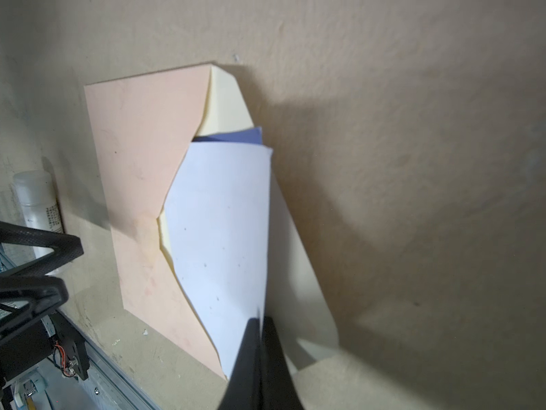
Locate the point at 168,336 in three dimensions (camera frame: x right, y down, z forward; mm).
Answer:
(-77, 90, 166)

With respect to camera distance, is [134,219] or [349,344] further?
[134,219]

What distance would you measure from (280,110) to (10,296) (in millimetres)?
159

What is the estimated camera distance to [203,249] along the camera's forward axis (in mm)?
113

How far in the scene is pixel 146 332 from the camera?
0.613ft

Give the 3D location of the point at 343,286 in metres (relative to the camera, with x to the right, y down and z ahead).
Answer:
(0.026, 0.029, 0.089)

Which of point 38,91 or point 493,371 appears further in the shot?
point 38,91

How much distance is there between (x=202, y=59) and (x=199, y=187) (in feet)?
0.16

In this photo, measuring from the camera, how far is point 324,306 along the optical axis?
93mm

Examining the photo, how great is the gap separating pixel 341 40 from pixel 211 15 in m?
0.05

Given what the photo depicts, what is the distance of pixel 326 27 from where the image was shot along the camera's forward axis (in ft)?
0.22

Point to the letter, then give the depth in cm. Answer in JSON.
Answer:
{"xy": [219, 231], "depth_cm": 10.4}

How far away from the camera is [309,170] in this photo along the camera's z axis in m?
0.08

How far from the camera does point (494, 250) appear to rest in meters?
0.06

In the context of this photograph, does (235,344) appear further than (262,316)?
Yes

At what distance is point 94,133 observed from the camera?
0.15 metres

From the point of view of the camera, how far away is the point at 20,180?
19.3cm

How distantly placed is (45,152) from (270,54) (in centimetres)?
24.6
